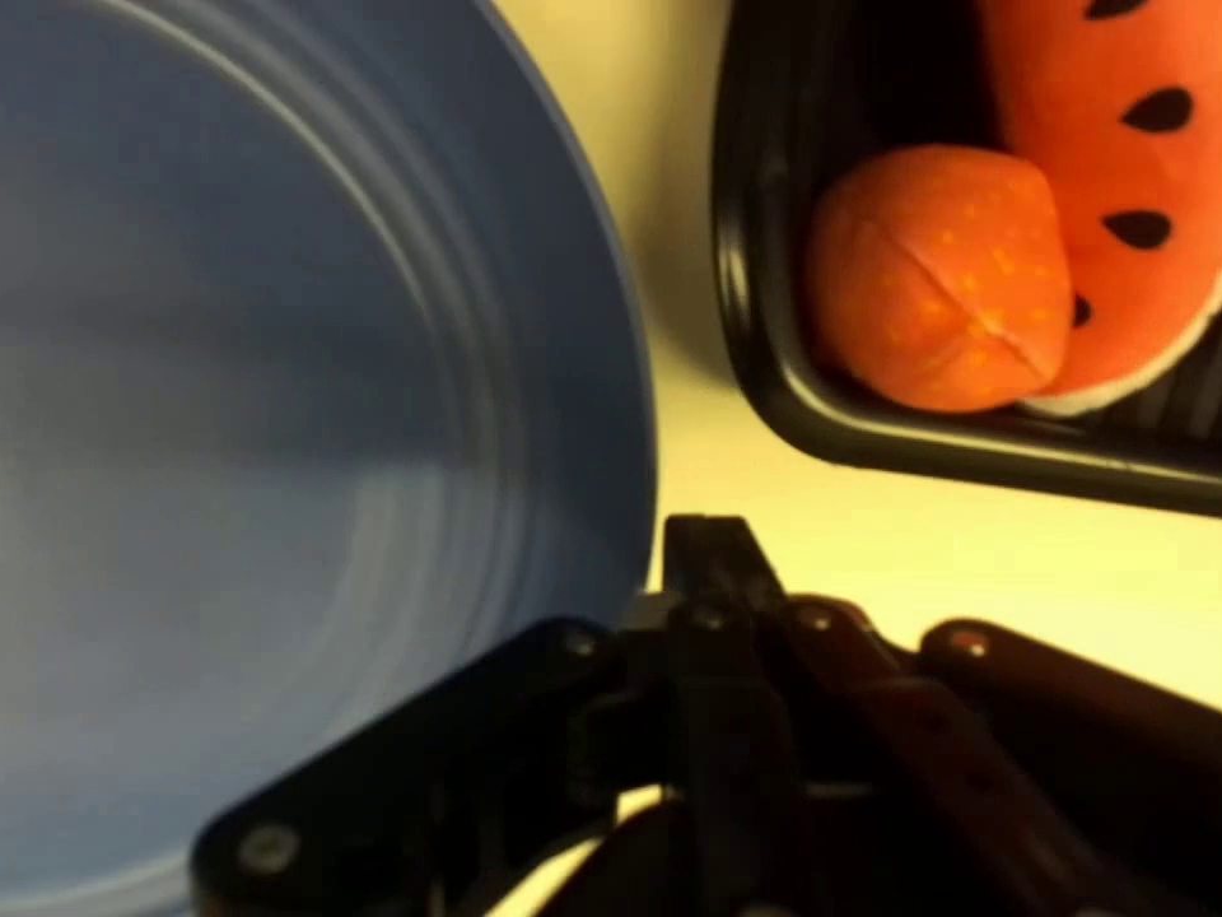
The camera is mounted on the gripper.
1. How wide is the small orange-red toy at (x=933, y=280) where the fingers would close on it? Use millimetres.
48 mm
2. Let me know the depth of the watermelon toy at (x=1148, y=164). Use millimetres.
171 mm
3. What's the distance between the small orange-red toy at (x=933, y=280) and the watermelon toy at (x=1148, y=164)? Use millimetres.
50 mm
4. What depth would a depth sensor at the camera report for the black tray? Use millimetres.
206 mm
